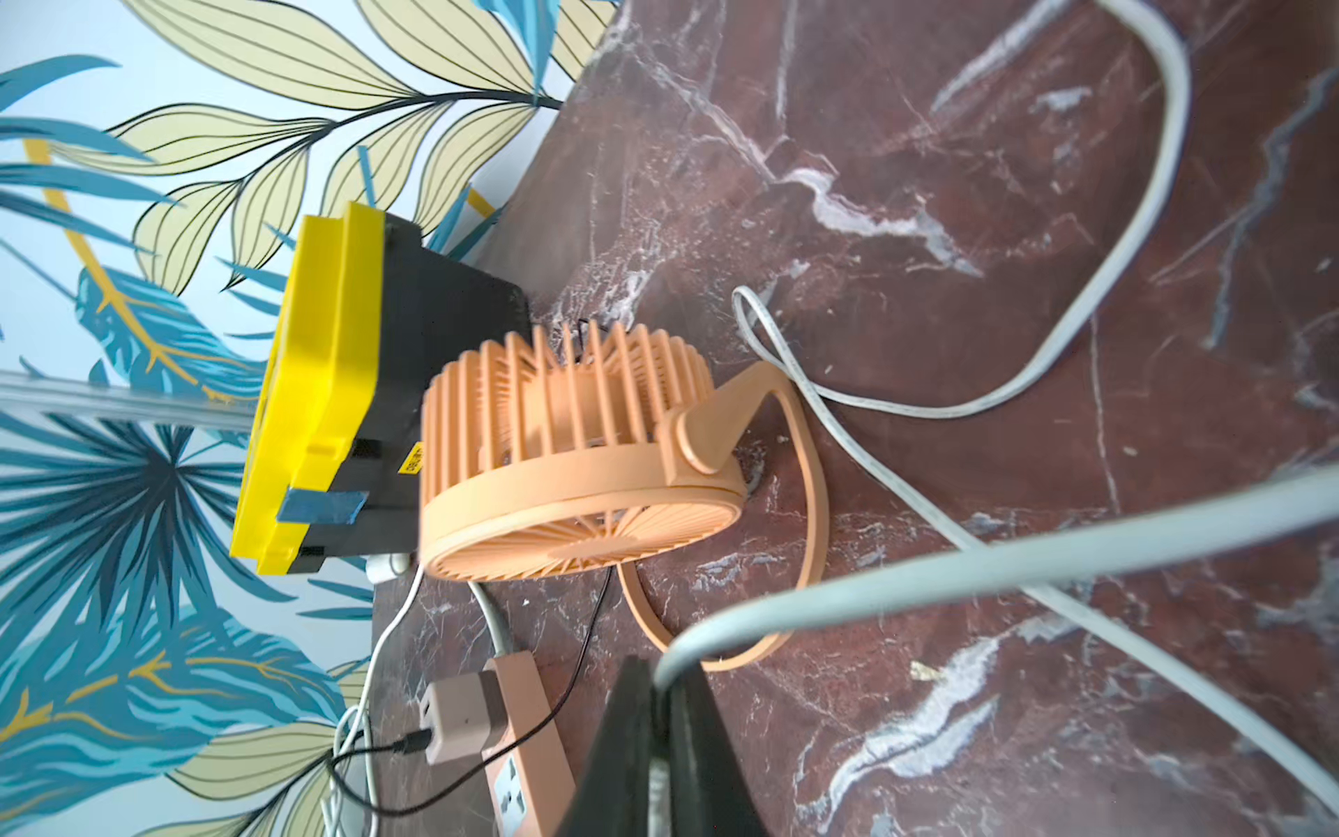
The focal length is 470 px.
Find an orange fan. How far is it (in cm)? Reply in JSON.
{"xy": [579, 463], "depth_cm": 14.3}
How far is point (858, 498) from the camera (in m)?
0.196
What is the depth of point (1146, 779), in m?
0.127
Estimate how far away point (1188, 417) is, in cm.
13.1
